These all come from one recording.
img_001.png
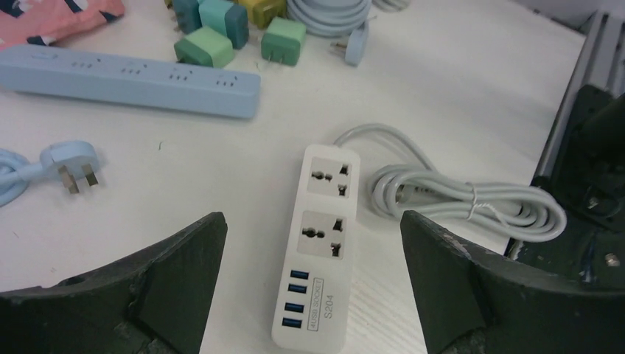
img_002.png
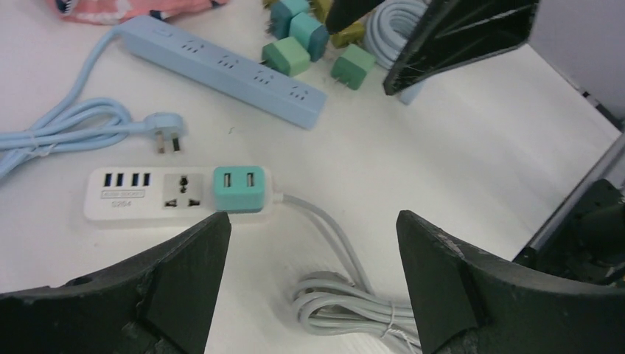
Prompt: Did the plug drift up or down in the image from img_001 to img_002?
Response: Down

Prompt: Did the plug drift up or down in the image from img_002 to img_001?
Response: Up

